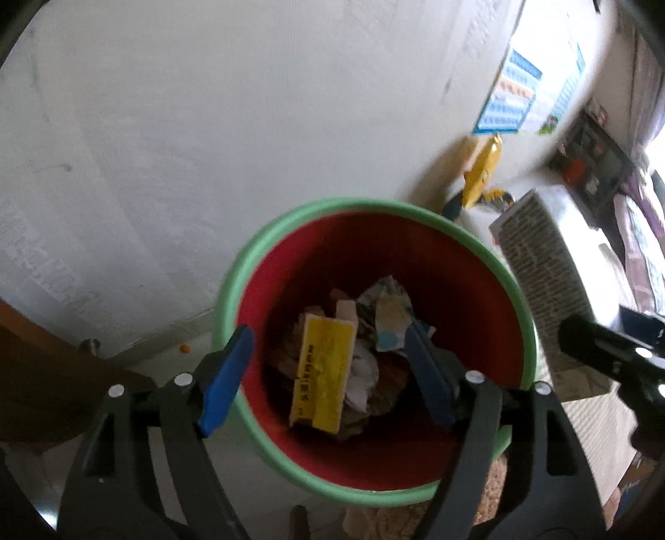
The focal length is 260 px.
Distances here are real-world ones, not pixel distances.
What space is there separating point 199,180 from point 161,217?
0.076 meters

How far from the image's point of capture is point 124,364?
1.551 ft

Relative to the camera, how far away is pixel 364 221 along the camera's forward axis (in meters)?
0.233

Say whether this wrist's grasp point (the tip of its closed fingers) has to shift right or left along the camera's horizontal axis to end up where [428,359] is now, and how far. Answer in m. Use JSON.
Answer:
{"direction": "right", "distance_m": 0.035}

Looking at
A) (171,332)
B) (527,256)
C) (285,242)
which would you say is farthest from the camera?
(171,332)

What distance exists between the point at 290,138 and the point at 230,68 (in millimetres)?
136

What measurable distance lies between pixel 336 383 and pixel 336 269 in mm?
121

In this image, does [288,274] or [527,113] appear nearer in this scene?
[288,274]

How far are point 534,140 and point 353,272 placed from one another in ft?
4.352

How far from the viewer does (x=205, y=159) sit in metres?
0.270

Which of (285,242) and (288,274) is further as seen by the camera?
(288,274)

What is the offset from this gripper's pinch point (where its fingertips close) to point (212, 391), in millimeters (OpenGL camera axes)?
(-38, -8, 62)

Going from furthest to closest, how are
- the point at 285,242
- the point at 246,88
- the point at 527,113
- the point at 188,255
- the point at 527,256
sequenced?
1. the point at 527,113
2. the point at 188,255
3. the point at 246,88
4. the point at 285,242
5. the point at 527,256

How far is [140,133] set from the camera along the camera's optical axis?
0.190 m

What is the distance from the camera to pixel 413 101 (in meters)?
0.368

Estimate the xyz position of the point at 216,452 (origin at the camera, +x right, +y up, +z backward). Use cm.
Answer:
(-26.7, -44.7, -43.1)

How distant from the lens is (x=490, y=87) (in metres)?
0.417

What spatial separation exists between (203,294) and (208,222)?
0.194 metres

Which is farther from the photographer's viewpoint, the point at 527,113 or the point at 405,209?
the point at 527,113

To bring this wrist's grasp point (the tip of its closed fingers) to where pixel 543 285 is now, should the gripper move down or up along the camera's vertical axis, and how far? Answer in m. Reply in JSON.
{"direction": "up", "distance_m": 0.023}

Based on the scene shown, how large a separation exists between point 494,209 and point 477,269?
2.316ft

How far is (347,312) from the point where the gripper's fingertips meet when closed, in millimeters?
133

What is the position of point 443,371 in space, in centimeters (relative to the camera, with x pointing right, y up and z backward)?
(3.8, -3.7, -7.5)

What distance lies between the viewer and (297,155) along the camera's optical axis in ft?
1.150

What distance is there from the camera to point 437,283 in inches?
10.06

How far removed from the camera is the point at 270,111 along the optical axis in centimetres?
26.7

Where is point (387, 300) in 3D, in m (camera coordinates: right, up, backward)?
(0.063, -0.043, -0.279)
